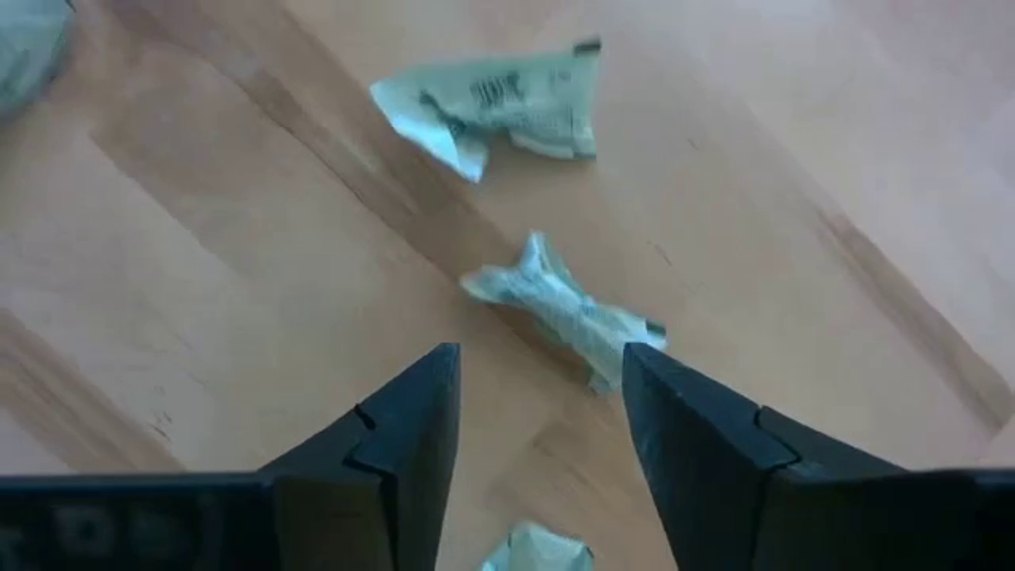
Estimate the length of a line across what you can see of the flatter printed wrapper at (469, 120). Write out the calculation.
Physical size ≈ 5.0 cm
Edge pixels: (397, 131), (591, 102)
Size in pixels = √((591 - 397)² + (131 - 102)²) = 196 px
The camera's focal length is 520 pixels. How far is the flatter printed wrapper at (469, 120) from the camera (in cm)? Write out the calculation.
Distance = focal length · physical size / size in pixels = 520 · 5.0 / 196 = 13.3 cm
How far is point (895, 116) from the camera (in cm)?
14.9
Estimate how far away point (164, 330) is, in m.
0.131
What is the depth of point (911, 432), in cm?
14.8
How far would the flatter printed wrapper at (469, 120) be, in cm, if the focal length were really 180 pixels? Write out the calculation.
Distance = focal length · physical size / size in pixels = 180 · 5.0 / 196 = 4.6 cm
